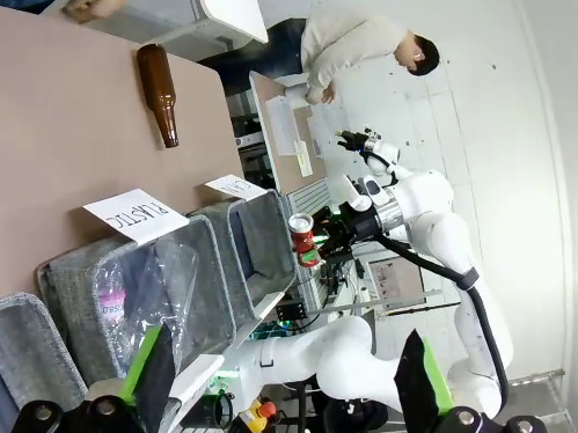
- Distance between the spot at <560, 301> and the basket @ <269, 239> please
No need to be exact.
- Approximately 9 ft.
- what depth is the basket @ <269, 239> at
No need to be exact.
- Its depth is about 3 ft.
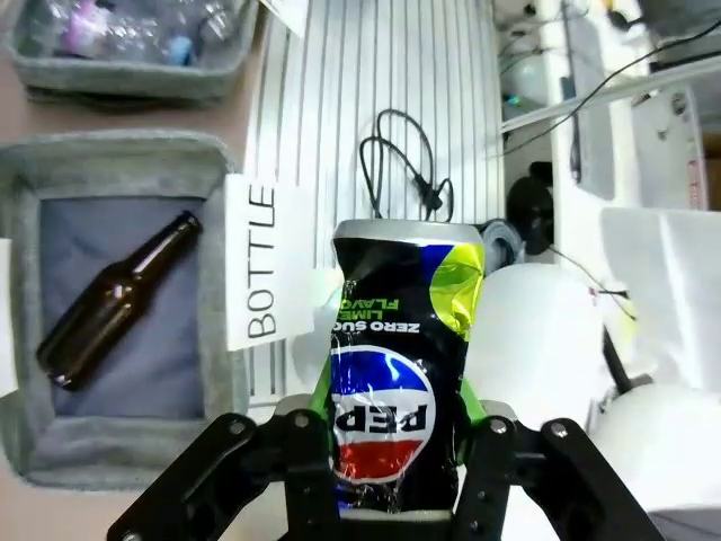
- what depth is the spot at <52, 112> at
No need to be exact.
- Its depth is about 1 ft.
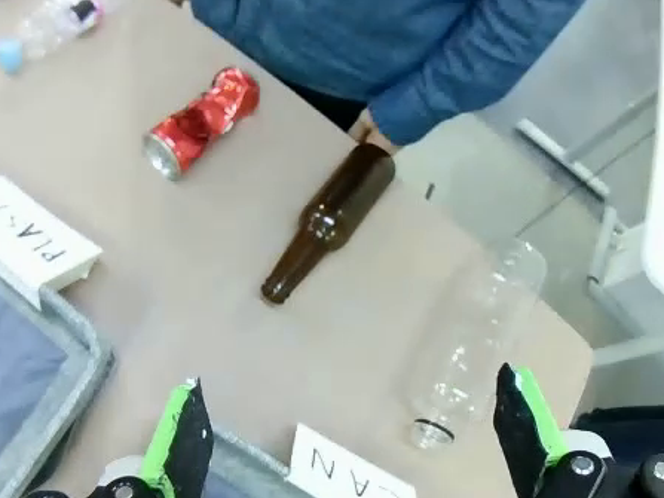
- what depth is the spot at <514, 127> at
No need to be exact.
- Its depth is about 6 ft.
